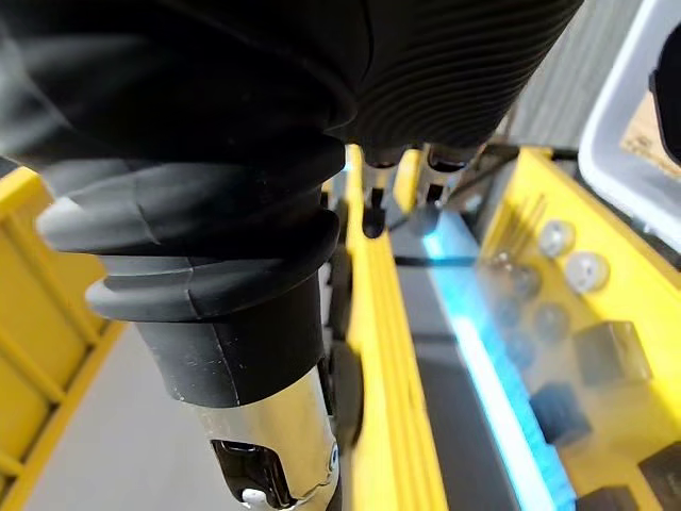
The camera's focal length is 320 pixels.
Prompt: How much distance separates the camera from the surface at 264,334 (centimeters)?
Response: 7.4 centimeters

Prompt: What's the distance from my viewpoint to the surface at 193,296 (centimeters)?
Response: 6.1 centimeters

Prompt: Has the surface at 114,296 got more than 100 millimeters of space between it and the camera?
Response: no

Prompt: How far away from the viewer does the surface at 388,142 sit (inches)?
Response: 4.0 inches

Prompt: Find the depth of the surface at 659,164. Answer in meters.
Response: 0.234 meters

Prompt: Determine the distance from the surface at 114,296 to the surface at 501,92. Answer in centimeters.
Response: 10.0 centimeters

